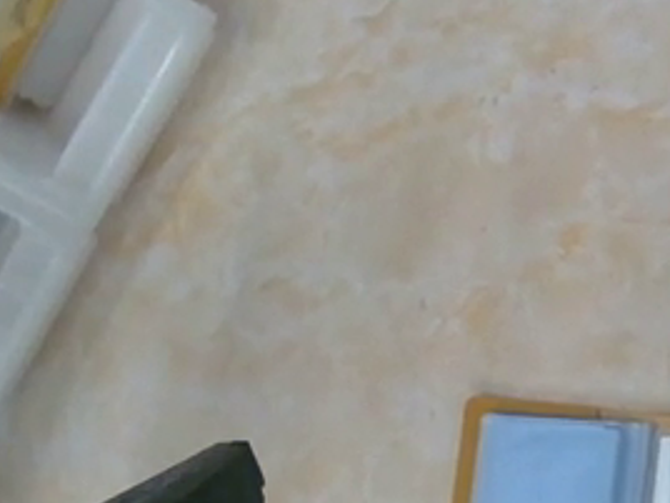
**Question:** Point [58, 429] is how far from the camera? Report lengths in centimetres. Answer in a sentence.
**Answer:** Looking through the camera, point [58, 429] is about 58.9 cm away.

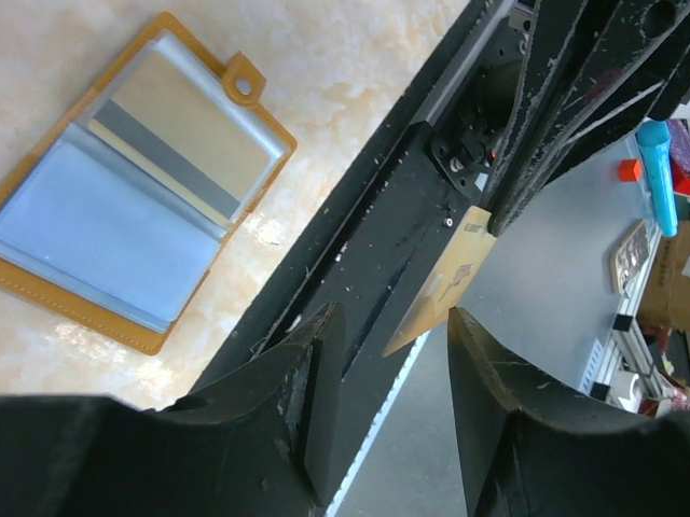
**Question:** The light blue card at [80, 237] is how far from the camera? Report lengths in centimetres. Answer in a sentence.
**Answer:** Looking through the camera, the light blue card at [80, 237] is about 24.1 cm away.

